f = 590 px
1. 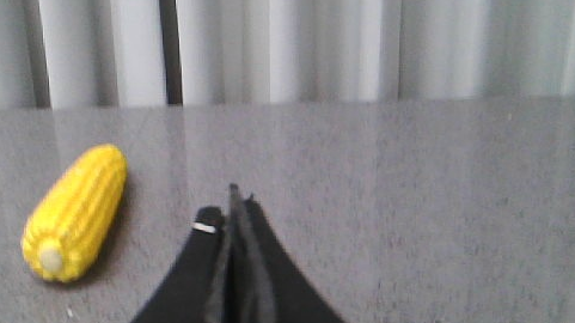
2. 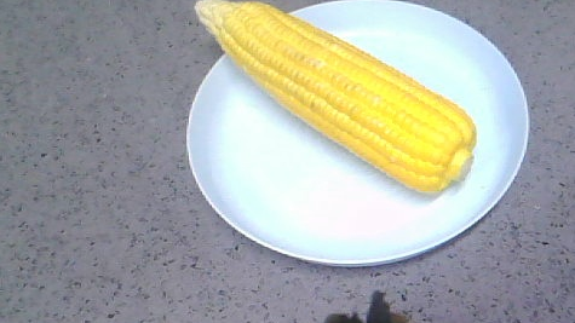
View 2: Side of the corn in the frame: right.
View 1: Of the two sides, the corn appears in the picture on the left.
